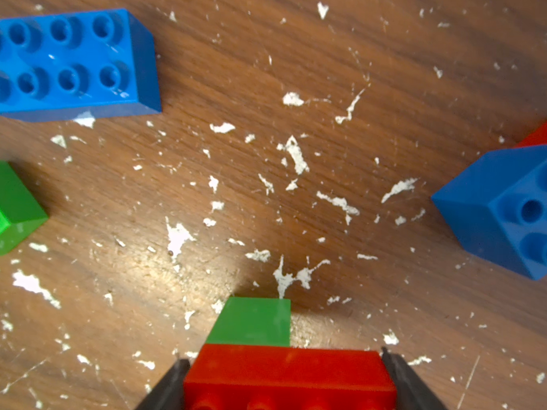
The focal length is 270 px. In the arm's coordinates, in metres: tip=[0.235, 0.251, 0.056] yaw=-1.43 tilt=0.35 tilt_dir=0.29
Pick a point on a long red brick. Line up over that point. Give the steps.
Long red brick: pixel (288, 399)
Spot straight below the gripper: (280, 375)
Offset right in the picture ≈ 0.003 m
Offset up in the picture ≈ 0.007 m, after correcting for the viewing angle (in raw pixels, the point is below the landing spot)
Picture right, in the arm's axes = (cos(yaw), sin(yaw)) = (cos(-1.43), sin(-1.43)) = (0.140, -0.990)
Picture up, in the arm's axes = (-sin(yaw), cos(yaw)) = (0.990, 0.140)
Move = offset right × picture right + offset up × picture up = 0.003 × (0.140, -0.990) + 0.007 × (0.990, 0.140) = (0.007, -0.002) m
New position = tip + move = (0.235, 0.251) + (0.007, -0.002) = (0.242, 0.249) m
Distance to move = √(0.007² + (-0.002)²) = 0.007 m
Lined up already (within 0.02 m)? 0.007 < 0.02, so yes
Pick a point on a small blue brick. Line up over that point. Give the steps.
Small blue brick: pixel (535, 208)
Spot straight below the gripper: (280, 375)
Offset right in the picture ≈ 0.081 m
Offset up in the picture ≈ 0.056 m
Picture right, in the arm's axes = (cos(yaw), sin(yaw)) = (cos(-1.43), sin(-1.43)) = (0.140, -0.990)
Picture up, in the arm's axes = (-sin(yaw), cos(yaw)) = (0.990, 0.140)
Move = offset right × picture right + offset up × picture up = 0.081 × (0.140, -0.990) + 0.056 × (0.990, 0.140) = (0.067, -0.072) m
New position = tip + move = (0.235, 0.251) + (0.067, -0.072) = (0.302, 0.179) m
Distance to move = √(0.067² + (-0.072)²) = 0.098 m
Lined up already (within 0.02 m)? 0.098 ≥ 0.02, so no
